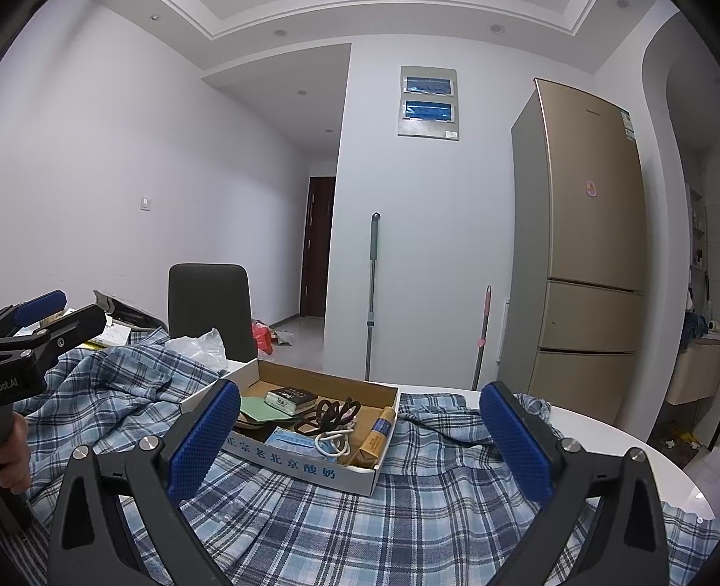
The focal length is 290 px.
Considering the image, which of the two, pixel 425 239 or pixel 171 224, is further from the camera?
pixel 171 224

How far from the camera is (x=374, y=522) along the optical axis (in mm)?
193

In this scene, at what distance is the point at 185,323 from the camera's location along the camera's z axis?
1.011 metres

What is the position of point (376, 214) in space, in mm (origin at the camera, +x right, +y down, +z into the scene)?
(83, -399, 1418)

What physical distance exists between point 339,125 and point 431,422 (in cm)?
330.2

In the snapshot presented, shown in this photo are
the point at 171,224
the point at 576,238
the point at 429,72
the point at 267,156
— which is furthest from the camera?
the point at 267,156

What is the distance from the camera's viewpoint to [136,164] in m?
1.279

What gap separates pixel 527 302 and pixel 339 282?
92.1 centimetres

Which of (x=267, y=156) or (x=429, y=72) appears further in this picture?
(x=267, y=156)

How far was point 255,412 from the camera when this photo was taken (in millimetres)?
296

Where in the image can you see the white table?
[615,436]

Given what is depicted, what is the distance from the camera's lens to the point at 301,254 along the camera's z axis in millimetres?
4273

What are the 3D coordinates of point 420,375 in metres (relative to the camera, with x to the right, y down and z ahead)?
(0.316, 0.430, 1.439)

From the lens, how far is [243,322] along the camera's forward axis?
45.99 inches

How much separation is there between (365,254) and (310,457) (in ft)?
4.173

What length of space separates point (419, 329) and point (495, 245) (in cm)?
58.0

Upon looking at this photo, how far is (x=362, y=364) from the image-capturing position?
58.90 inches

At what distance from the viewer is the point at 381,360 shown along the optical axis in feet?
4.833
